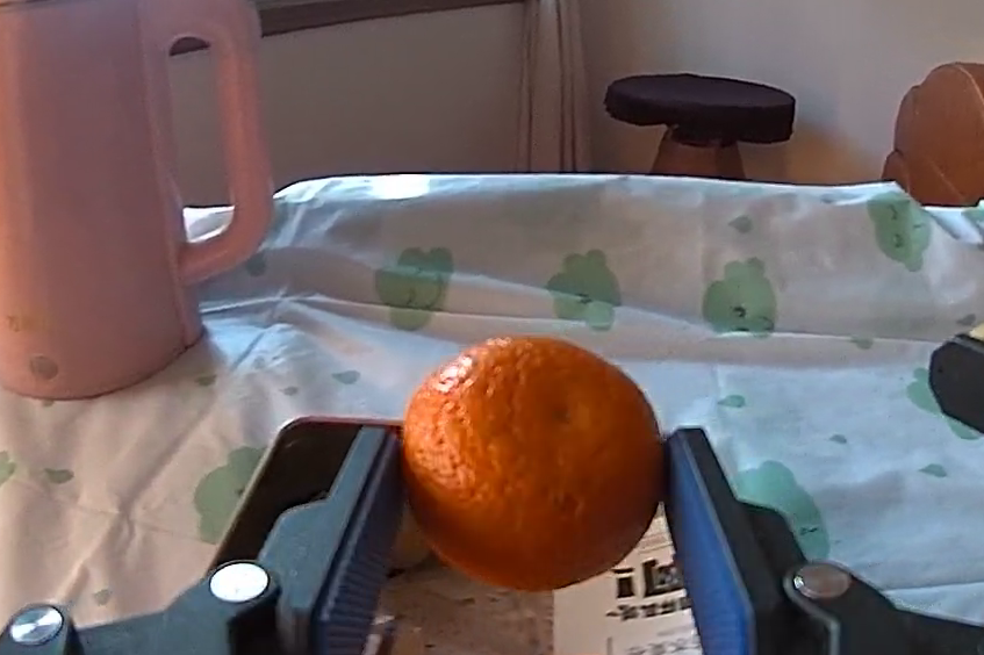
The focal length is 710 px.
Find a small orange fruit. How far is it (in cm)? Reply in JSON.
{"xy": [529, 439], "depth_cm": 10.7}
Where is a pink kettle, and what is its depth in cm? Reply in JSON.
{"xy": [71, 214], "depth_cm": 30.1}
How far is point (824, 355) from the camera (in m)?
0.363
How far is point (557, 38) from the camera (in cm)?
228.9
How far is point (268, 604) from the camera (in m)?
0.072
